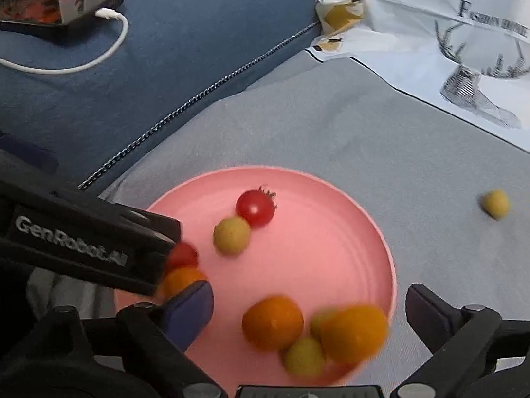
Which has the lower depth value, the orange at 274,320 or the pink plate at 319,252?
orange
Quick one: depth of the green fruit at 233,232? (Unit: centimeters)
26.5
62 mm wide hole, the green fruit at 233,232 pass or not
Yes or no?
Yes
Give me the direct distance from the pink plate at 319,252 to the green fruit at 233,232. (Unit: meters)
0.067
